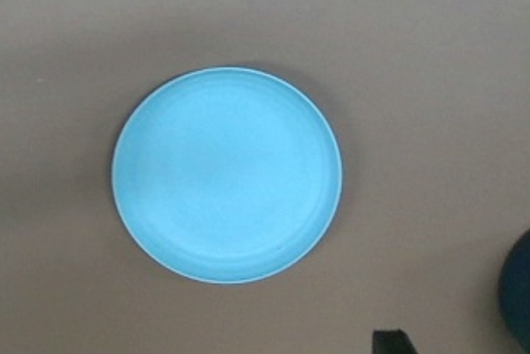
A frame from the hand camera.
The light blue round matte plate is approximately 202 mm in width.
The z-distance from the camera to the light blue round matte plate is 589 mm.
